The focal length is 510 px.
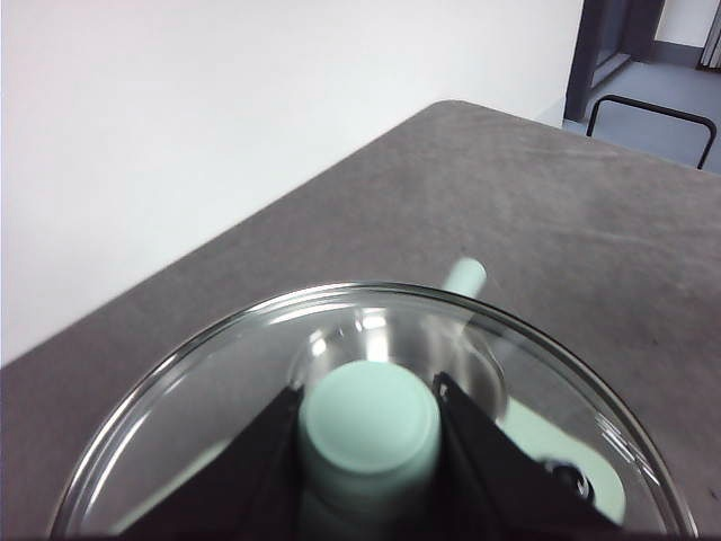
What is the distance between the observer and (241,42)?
62.7cm

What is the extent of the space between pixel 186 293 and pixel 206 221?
115 millimetres

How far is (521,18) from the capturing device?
112.4 cm

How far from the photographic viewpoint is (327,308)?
196mm

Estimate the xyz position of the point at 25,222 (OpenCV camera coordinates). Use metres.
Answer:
(-0.349, -0.049, 0.522)

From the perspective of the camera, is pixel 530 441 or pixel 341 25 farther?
pixel 341 25

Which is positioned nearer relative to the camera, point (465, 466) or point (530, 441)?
point (465, 466)

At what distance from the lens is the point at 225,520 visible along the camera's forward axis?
73mm

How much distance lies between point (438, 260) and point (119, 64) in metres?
0.420

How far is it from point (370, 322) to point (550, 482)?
0.121 meters

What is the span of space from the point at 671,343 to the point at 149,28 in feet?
2.102

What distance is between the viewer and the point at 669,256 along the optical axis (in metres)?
0.641

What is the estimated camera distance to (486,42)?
105.2 cm

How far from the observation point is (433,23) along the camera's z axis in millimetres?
895

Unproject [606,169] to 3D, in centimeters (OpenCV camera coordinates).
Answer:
(36.5, -15.6, 78.9)

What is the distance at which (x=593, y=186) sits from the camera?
2.489 ft

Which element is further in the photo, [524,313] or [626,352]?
[524,313]
